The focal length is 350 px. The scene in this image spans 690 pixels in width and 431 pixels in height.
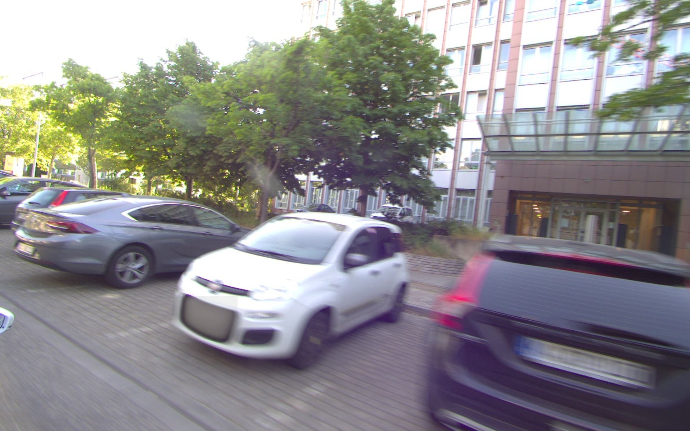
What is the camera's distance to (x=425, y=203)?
47.5 feet

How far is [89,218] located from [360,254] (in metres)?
4.03

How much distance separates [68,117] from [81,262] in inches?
644

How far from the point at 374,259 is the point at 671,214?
19115 millimetres

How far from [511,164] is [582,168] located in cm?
316

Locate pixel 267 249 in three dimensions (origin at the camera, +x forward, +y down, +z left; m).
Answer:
(4.14, 0.28, 0.92)

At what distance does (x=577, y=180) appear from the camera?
17228 millimetres

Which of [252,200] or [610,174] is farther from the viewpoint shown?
[252,200]

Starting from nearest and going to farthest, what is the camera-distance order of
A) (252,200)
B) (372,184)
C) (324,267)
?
(324,267)
(372,184)
(252,200)

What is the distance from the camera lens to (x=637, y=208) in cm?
2024

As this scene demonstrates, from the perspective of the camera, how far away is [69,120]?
16.5 meters

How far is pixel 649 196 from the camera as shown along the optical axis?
15.8 meters

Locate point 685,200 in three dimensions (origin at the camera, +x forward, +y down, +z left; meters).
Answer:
(15.17, -1.01, -14.48)

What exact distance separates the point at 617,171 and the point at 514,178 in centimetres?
430

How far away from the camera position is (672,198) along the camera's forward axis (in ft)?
50.5

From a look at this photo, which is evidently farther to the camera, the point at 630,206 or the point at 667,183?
the point at 630,206

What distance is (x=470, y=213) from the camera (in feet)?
83.7

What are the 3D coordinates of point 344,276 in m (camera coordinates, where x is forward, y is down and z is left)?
(3.93, 0.54, 0.02)

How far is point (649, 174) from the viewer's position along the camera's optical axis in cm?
1585

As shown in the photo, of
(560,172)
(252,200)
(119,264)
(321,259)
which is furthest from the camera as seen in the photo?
(252,200)

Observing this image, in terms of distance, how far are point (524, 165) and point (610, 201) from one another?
4.49 metres

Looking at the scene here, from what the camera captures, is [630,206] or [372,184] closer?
[372,184]

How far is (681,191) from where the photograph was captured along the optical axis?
15.3 m
